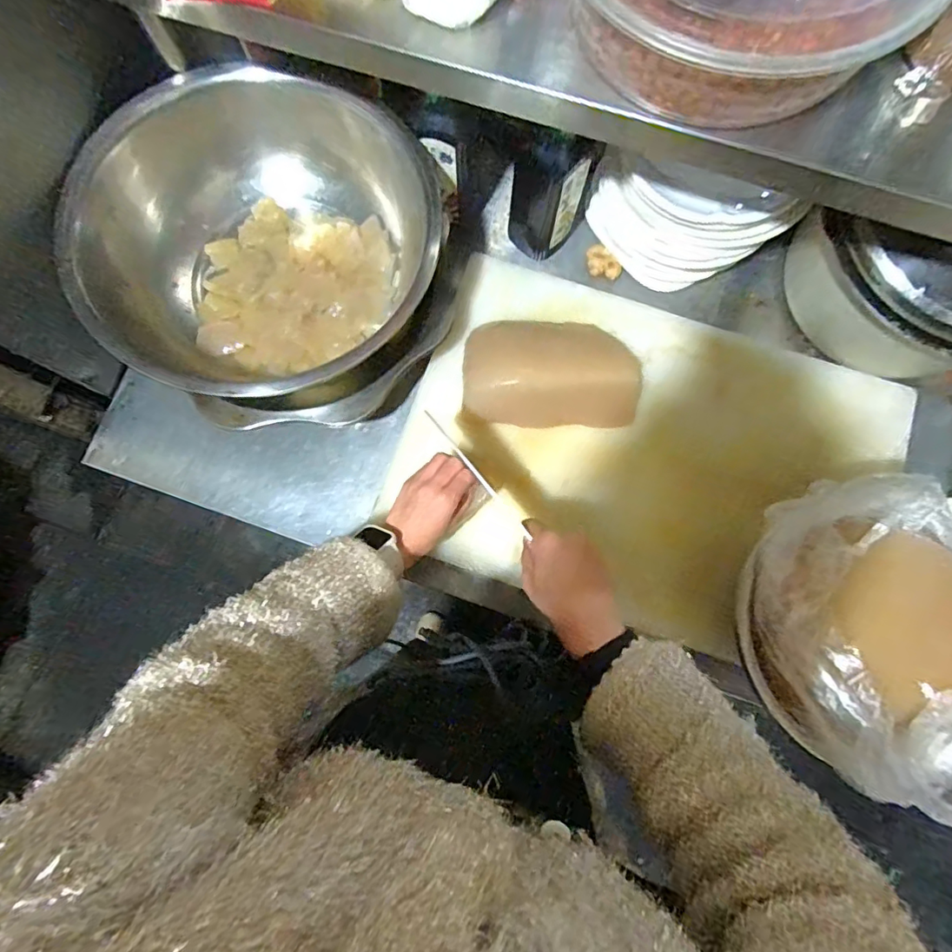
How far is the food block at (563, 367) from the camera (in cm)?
64.3
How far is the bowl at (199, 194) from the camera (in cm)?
59.9
